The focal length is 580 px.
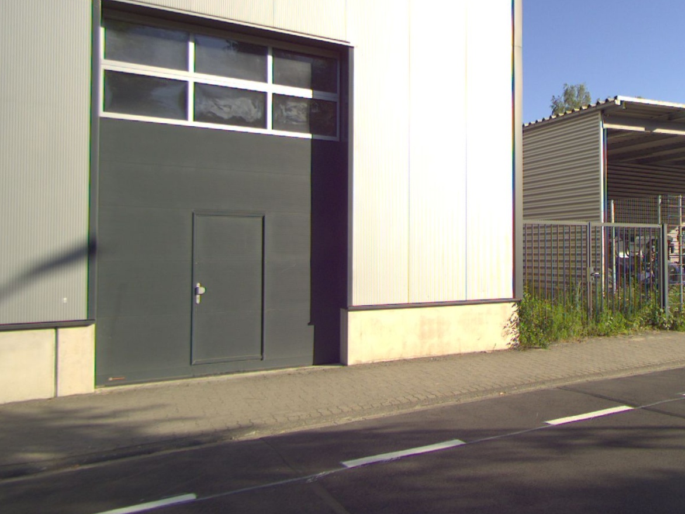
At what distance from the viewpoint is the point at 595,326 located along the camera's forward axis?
10210 millimetres

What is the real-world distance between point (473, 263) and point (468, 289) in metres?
0.41

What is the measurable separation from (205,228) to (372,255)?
2209 mm

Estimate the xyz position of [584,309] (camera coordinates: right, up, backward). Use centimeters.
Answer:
(462, -97, -1048)

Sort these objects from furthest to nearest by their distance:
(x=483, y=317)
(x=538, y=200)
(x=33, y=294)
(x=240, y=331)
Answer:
1. (x=538, y=200)
2. (x=483, y=317)
3. (x=240, y=331)
4. (x=33, y=294)

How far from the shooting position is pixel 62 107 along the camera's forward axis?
6784 mm

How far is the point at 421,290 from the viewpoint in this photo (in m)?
8.39

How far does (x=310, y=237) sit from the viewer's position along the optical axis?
813cm

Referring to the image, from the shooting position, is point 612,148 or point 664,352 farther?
point 612,148

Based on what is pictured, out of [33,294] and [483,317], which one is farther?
[483,317]

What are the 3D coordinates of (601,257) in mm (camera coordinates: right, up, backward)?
(6135, -22, -12944)

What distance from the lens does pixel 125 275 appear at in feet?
23.9

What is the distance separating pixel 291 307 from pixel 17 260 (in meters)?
3.11

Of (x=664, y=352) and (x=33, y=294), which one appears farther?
(x=664, y=352)

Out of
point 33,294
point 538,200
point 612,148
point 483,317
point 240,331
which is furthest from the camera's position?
point 612,148

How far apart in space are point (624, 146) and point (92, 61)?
60.5ft

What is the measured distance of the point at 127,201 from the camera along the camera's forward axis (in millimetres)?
7290

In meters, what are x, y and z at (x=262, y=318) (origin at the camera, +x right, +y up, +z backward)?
(-1.02, -0.77, -7.87)

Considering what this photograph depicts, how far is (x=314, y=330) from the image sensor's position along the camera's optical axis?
8.09 meters

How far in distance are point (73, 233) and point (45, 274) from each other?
496mm

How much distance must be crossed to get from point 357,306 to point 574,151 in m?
8.42

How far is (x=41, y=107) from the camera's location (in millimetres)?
6701

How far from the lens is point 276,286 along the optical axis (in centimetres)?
795
